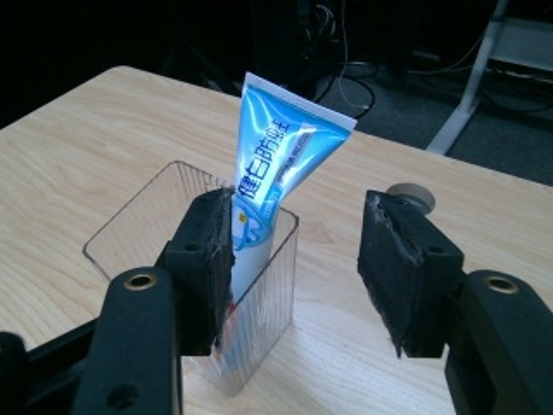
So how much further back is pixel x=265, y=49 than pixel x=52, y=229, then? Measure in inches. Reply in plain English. Depth difference is 43.6 inches.
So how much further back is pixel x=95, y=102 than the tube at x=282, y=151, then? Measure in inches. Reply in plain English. Depth difference is 15.0 inches.
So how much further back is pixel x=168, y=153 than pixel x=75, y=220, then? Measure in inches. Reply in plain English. Depth difference is 2.9 inches.
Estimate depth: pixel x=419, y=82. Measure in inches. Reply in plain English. About 70.2 inches.
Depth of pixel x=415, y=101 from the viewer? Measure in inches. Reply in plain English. Somewhere near 65.9 inches.
